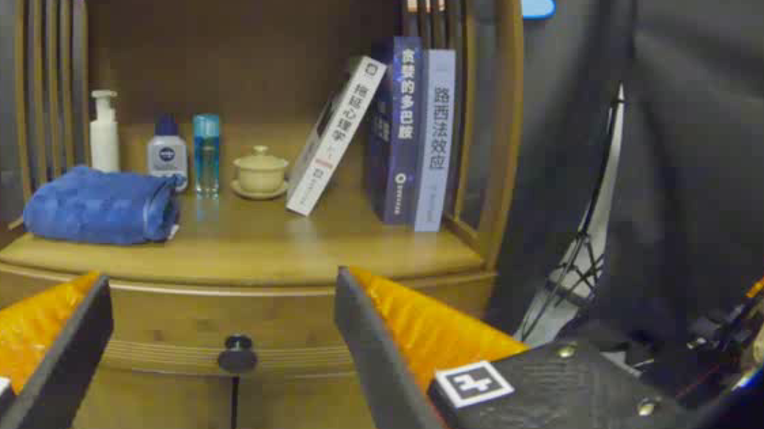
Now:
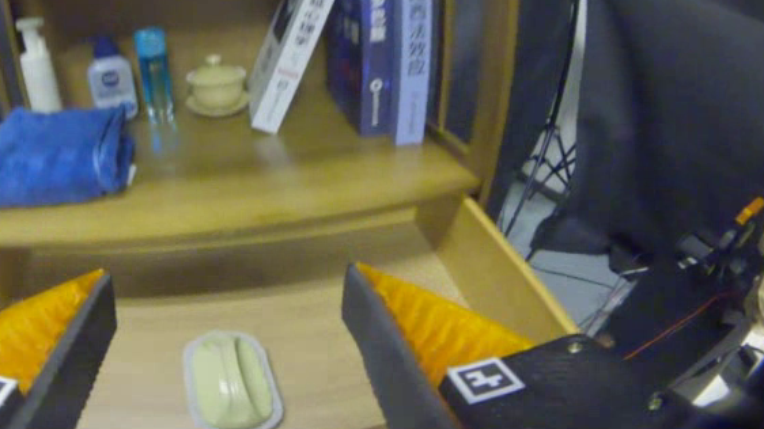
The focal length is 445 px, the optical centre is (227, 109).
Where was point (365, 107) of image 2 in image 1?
[389, 198]
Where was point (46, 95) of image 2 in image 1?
[108, 160]
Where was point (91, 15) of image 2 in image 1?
[158, 96]
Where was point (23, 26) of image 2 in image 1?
[98, 95]
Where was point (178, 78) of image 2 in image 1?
[227, 162]
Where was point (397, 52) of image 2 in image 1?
[421, 149]
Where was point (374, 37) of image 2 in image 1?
[402, 135]
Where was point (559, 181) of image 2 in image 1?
[586, 287]
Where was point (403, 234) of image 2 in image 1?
hidden
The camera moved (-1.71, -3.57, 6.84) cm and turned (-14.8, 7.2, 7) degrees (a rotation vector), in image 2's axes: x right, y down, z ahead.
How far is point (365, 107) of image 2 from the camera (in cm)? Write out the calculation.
Match in image 1: (389, 198)
Lens distortion: too large to triangulate
Depth ≈ 50.4 cm
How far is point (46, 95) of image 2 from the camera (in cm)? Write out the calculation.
Match in image 1: (108, 160)
Lens distortion: too large to triangulate
Depth ≈ 57.8 cm
